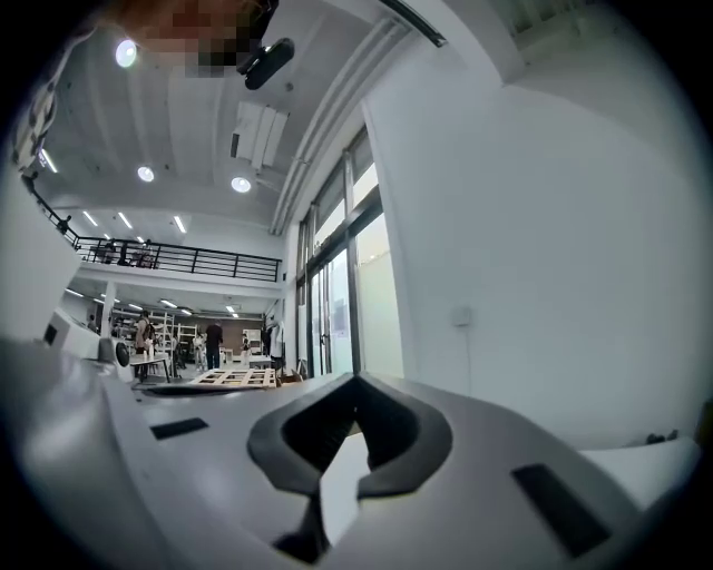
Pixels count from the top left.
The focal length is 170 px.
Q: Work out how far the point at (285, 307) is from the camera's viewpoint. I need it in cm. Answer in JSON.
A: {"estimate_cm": 375.7}
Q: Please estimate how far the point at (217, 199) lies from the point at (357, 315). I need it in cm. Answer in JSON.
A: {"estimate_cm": 575.1}
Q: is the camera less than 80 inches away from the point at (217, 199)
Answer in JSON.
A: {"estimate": false}
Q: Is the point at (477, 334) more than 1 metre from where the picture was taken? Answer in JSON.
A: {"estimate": false}
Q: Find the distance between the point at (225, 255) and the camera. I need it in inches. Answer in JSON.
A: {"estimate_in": 160.9}
